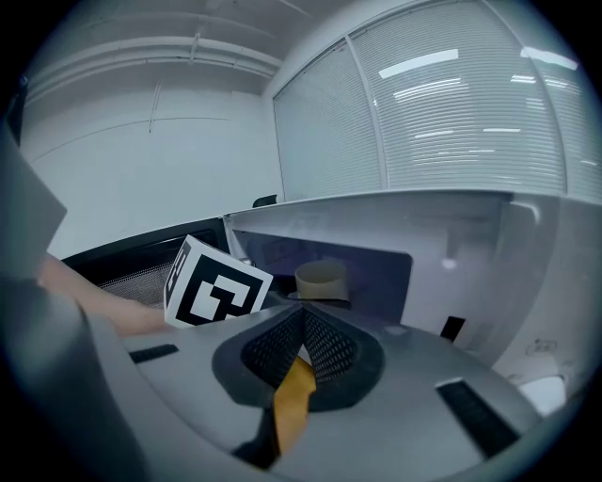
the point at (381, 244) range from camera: 75 mm.
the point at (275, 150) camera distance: 1508 mm.
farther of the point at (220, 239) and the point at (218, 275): The point at (220, 239).
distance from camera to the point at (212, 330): 61 mm.
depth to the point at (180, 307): 74 mm.
